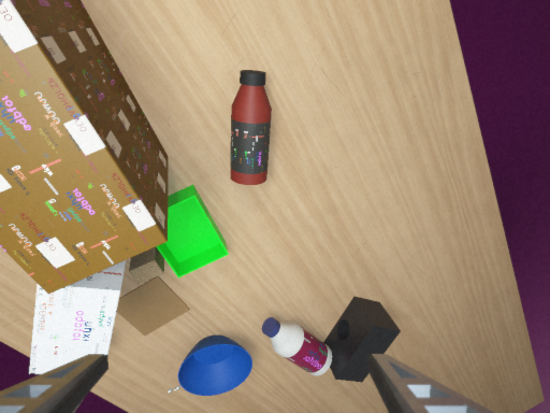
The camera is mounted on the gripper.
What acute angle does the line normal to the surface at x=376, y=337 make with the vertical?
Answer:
0°
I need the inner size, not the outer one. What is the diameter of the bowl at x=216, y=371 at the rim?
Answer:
12.0 cm
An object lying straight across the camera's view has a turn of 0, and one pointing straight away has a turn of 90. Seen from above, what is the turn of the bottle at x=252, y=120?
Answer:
86°
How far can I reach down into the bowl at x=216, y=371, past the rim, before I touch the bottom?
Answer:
4.2 cm
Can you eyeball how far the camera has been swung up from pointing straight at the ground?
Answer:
32°
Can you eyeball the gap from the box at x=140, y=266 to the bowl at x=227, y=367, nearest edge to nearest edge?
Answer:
16.7 cm
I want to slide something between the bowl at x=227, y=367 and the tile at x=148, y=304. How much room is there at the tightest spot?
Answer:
5.8 cm
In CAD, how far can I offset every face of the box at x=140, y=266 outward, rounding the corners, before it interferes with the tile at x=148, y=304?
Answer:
3.8 cm
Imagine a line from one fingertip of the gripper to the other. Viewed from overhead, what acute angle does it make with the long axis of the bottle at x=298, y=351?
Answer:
49°
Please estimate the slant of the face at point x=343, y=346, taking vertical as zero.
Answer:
0°
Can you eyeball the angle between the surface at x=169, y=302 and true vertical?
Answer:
90°
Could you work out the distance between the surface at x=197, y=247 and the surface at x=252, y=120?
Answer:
21.5 cm
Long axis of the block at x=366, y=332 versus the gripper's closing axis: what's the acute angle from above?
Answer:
64°
